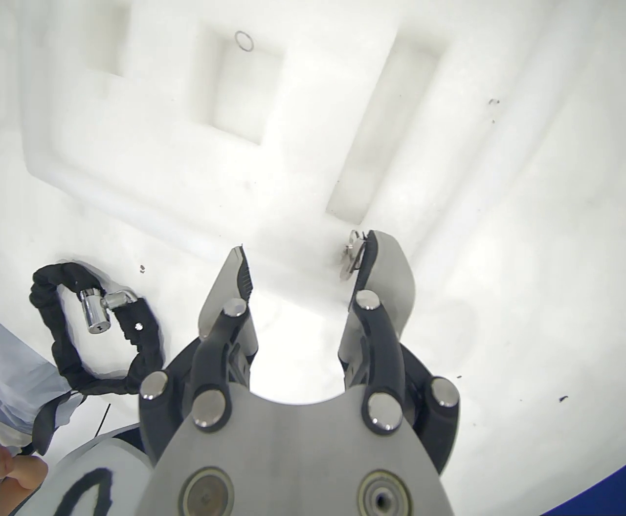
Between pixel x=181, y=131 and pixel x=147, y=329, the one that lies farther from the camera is pixel x=147, y=329.
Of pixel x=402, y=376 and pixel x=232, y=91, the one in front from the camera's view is pixel x=402, y=376.
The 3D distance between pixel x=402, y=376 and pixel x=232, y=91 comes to 0.15 metres.
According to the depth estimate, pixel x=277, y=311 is 0.21 metres from the camera.
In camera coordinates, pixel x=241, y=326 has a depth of 0.08 metres.
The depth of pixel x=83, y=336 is 0.30 metres.
